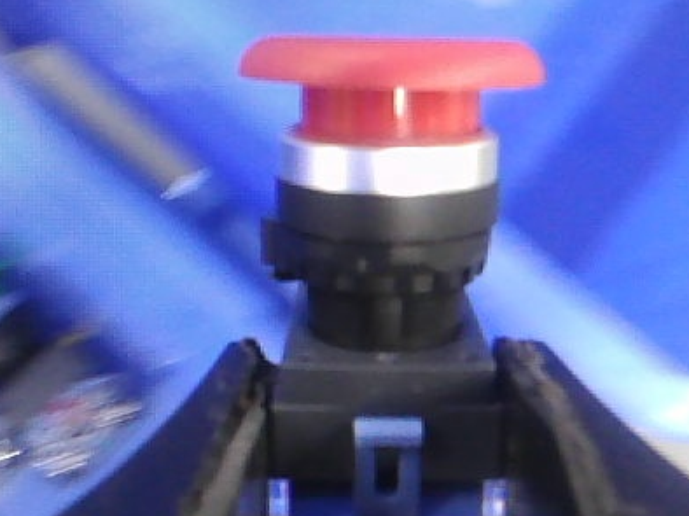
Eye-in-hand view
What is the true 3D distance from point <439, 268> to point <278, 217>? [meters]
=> The distance is about 0.021 m.
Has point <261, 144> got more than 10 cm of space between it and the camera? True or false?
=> True
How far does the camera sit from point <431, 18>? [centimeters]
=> 39.4 cm, roughly.
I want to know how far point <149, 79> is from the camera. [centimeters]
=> Roughly 21.4 cm from the viewpoint.
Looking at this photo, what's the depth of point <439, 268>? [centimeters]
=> 10.1 cm, roughly.
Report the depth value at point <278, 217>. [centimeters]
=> I'd say 10.6 cm.
